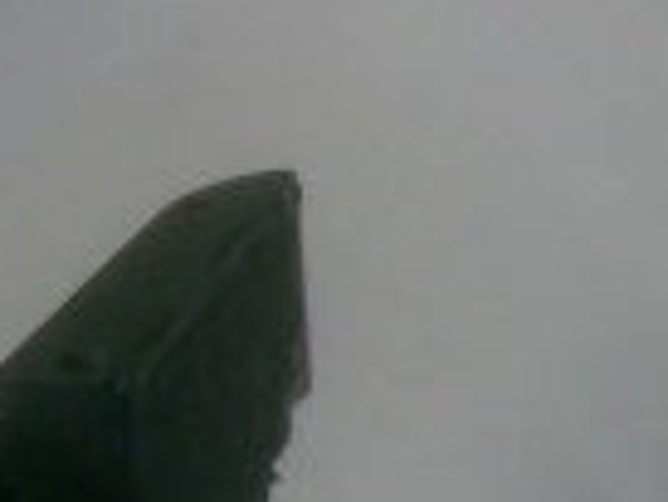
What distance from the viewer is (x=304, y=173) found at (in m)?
0.25

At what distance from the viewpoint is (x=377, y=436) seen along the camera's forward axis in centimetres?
20.4

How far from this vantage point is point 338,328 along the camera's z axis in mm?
221

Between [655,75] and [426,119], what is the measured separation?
55 millimetres

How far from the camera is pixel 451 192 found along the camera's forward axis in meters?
0.23

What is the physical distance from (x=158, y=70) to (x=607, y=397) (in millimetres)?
149

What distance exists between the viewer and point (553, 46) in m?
0.25

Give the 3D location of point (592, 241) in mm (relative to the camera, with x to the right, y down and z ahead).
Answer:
(54, -2, 216)

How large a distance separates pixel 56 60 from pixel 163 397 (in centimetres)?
24.0

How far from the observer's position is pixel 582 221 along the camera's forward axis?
0.22m

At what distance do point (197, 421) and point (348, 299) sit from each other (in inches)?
5.81

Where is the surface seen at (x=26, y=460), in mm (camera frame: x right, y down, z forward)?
(-18, 13, 72)

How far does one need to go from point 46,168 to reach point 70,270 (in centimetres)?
3.5

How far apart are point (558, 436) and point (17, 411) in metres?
0.14

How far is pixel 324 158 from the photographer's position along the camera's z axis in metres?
0.25

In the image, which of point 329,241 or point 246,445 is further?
point 329,241

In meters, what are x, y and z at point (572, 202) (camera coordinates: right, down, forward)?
(0.051, -0.010, 0.223)

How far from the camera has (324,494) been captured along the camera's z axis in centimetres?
20.0

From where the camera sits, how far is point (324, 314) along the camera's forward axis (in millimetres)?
224

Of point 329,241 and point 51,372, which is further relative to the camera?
point 329,241
